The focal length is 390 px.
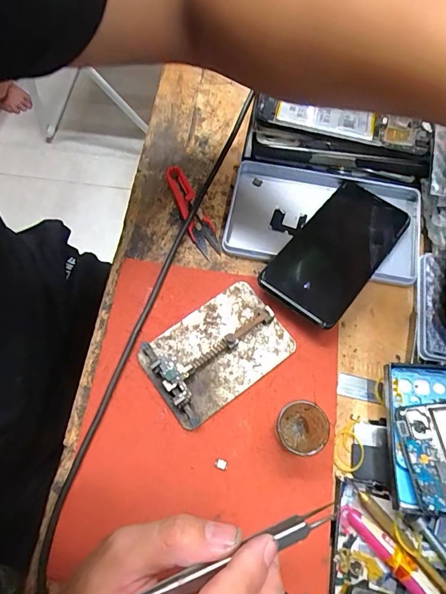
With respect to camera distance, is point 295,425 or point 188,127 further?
point 188,127

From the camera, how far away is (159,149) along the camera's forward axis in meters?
0.41

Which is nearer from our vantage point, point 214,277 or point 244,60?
point 244,60

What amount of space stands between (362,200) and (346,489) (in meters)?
0.28

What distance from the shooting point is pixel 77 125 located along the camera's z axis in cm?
121.6

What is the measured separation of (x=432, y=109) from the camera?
7.68 inches

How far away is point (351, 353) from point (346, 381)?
26 mm

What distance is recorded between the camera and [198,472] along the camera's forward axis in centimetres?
30.7

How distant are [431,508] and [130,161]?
3.846 ft

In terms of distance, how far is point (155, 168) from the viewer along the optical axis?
1.322 feet

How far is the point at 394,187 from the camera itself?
0.39 m

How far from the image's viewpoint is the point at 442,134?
0.35 meters

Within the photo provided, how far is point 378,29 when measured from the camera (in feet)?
0.60

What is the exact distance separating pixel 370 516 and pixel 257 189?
0.30 m

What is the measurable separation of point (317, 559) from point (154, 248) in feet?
0.95

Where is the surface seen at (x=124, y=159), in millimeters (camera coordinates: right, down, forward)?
(-301, -421, 1203)

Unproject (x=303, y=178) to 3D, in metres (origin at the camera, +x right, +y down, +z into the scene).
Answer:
(0.083, -0.122, 0.402)

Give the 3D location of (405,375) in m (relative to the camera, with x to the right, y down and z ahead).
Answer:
(0.144, 0.062, 0.310)

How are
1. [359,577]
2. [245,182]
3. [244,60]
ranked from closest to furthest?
[244,60]
[359,577]
[245,182]

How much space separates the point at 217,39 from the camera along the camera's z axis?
9.56 inches

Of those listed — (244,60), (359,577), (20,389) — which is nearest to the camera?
(244,60)
